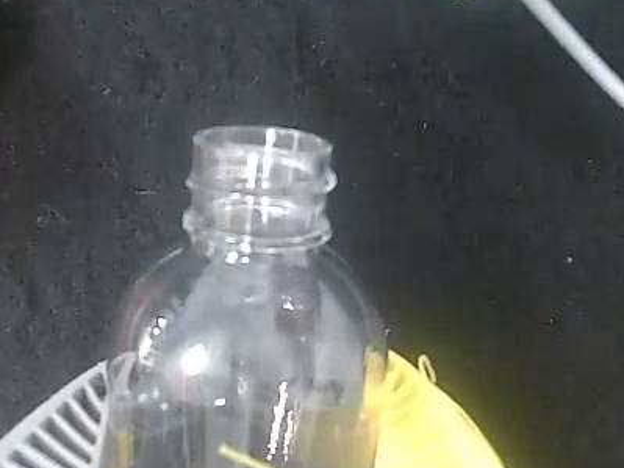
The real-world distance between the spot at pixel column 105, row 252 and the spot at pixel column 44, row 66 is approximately 5 cm.
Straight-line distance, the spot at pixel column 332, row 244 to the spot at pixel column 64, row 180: 6 cm.
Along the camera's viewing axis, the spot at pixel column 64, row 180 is 16 cm out.
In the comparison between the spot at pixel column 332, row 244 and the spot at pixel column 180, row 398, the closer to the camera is the spot at pixel column 180, row 398.
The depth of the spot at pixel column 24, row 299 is 16 cm.
